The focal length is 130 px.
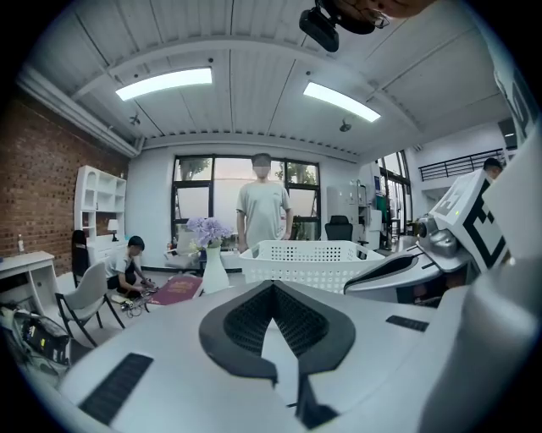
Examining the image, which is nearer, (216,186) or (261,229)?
(261,229)

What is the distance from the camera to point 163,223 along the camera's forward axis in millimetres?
2136

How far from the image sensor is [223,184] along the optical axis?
2680 millimetres

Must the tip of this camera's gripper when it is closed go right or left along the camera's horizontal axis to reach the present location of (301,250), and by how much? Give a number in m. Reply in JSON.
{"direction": "right", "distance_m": 0.116}

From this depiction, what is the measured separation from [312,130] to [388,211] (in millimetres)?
2836

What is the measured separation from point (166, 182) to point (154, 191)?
12.81 inches

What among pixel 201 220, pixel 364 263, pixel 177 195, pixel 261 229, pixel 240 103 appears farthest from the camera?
pixel 177 195

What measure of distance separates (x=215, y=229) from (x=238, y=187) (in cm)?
252.4

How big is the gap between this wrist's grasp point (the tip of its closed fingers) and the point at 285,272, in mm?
172

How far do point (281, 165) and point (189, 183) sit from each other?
7.118 ft

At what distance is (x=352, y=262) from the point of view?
23.8 centimetres

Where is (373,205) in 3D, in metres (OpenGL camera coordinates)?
(2.566, 0.347, -2.708)

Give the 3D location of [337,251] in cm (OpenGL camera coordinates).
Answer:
(26.3, -13.0, -46.4)

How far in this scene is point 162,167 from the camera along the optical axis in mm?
2110

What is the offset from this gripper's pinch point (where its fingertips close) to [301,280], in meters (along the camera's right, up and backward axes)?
(0.061, -0.083, -0.153)

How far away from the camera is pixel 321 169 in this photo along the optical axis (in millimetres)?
2948

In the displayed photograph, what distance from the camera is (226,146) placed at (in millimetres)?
2402

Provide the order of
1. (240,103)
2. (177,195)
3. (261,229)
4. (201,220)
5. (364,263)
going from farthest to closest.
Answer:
(177,195) → (240,103) → (261,229) → (201,220) → (364,263)

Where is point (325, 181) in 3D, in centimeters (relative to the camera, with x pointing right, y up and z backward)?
(135.6, 92.9, -295.7)

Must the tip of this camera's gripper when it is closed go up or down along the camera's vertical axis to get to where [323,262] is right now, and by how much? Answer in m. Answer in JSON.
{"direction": "down", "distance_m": 0.038}

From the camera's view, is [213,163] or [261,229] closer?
[261,229]

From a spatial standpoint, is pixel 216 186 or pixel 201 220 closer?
pixel 201 220

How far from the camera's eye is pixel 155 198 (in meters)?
2.083

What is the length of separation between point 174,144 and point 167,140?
19.6 centimetres

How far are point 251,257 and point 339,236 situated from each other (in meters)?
2.103

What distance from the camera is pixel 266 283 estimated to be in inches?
4.00

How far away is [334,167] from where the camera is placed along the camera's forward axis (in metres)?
2.995
